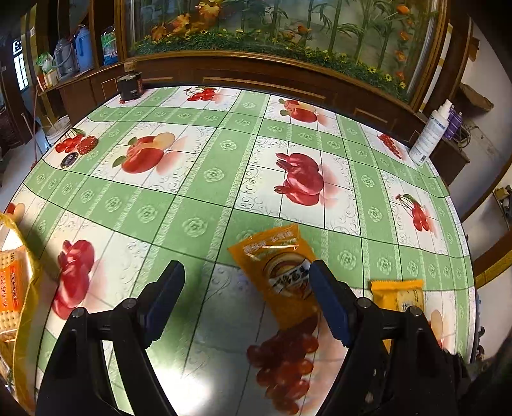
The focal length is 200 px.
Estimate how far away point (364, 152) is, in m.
0.281
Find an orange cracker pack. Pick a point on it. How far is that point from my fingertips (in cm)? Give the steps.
Where the fingertips would meet: at (245, 261), depth ≈ 13.1 cm
Orange cracker pack: at (276, 257), depth ≈ 14.4 cm
Ahead = object depth - fingertip depth = 14.4 - 13.1 = 1.3 cm
Right of the fingertips ≈ 2.3 cm
Down from the fingertips ≈ 0.1 cm
Total distance = √(ahead² + right² + down²) = √(1.3² + 2.3² + 0.1²) = 2.6 cm
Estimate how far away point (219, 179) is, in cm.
21.1
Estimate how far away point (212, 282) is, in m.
0.147
